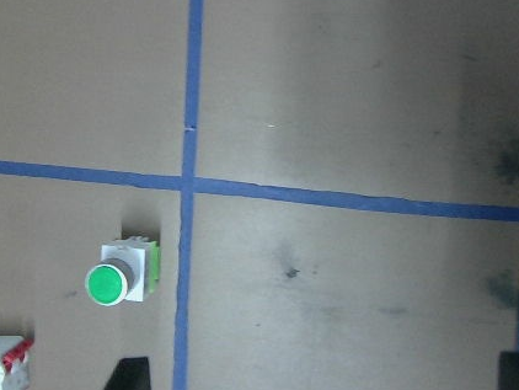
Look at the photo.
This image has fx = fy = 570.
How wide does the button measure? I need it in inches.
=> 1 inch
